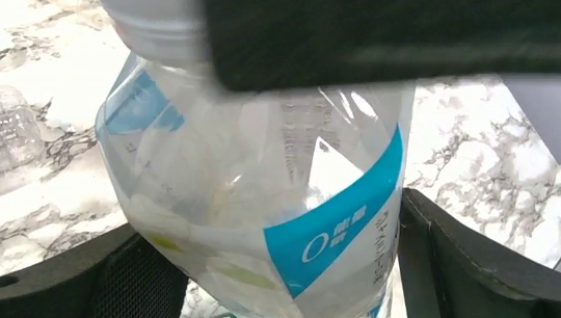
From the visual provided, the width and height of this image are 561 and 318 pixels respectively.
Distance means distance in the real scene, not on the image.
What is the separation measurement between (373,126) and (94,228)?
331 millimetres

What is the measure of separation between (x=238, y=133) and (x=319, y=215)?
18 millimetres

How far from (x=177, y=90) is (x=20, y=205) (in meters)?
0.331

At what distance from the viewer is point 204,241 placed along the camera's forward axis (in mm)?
74

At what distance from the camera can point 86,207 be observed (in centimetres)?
36.4

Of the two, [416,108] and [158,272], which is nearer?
[158,272]

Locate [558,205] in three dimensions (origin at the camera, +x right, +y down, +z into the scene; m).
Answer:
(0.402, 0.067, 0.619)

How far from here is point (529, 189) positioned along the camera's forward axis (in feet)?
1.983

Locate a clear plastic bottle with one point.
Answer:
[257,199]

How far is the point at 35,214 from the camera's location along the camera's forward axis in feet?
1.139

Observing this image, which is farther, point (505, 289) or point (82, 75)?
point (82, 75)

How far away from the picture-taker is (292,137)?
6.9 centimetres

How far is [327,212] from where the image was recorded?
2.82 inches

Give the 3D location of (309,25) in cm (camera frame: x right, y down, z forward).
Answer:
(0.3, -1.2, 4.0)

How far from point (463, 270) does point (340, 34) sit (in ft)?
0.185

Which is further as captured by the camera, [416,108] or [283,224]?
[416,108]

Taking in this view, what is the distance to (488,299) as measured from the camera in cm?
6.7

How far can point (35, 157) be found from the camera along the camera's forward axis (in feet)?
1.170
